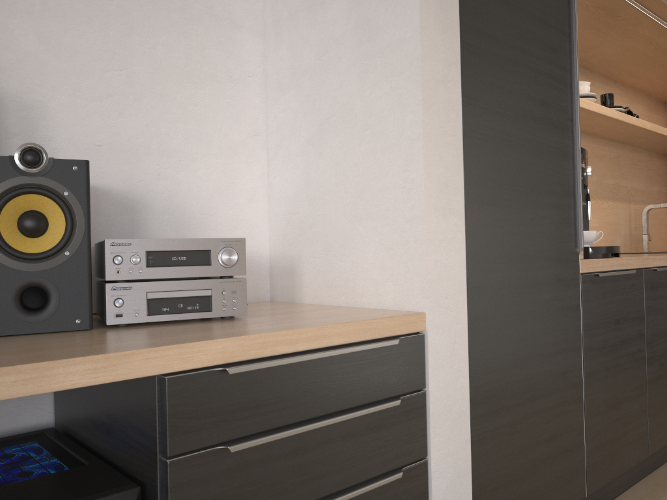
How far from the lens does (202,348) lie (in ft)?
3.03

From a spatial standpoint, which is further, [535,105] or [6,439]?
[535,105]

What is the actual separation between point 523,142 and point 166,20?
1.02 m

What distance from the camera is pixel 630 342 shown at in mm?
2037

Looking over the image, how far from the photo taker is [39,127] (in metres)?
1.32

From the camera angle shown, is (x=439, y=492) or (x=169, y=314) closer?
(x=169, y=314)

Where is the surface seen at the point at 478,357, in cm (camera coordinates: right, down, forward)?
(36, 26, 142)

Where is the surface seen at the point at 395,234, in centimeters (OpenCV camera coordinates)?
(14, -4, 136)

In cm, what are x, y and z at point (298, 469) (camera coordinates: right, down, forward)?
(-6, 40, 104)

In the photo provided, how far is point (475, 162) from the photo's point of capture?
143 centimetres

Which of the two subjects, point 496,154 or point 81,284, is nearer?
point 81,284

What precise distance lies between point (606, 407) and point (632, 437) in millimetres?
249

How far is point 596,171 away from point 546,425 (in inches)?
80.8

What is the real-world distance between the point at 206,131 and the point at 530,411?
46.4 inches

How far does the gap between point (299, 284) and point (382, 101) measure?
1.83ft

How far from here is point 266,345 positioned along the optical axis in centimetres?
100

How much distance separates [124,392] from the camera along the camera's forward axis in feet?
3.22

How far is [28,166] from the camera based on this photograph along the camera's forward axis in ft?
3.48

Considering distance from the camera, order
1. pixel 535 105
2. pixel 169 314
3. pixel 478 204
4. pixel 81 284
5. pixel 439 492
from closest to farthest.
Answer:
pixel 81 284 < pixel 169 314 < pixel 439 492 < pixel 478 204 < pixel 535 105

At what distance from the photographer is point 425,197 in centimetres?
129

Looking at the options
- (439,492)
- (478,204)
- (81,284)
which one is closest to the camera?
(81,284)

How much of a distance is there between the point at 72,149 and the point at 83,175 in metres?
0.31

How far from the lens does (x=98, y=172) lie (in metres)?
1.41
